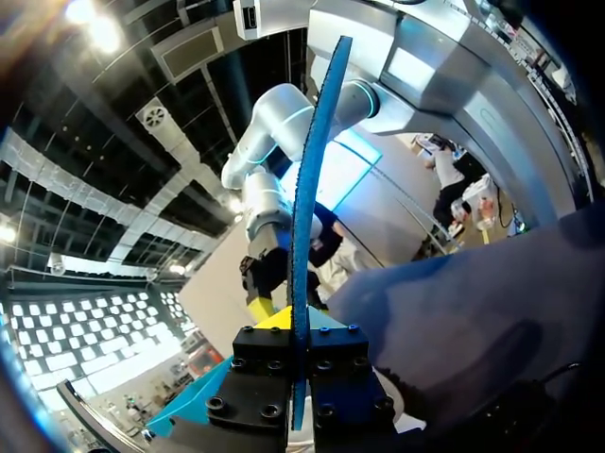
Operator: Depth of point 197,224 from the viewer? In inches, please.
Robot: About 241.0 in
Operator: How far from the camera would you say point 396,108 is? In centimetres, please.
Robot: About 41.1 cm
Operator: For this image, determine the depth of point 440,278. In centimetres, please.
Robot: About 31.2 cm
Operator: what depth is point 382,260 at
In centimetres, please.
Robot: About 215.8 cm
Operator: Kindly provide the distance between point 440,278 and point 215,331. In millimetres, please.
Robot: About 2684 mm
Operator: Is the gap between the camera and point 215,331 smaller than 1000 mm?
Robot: No
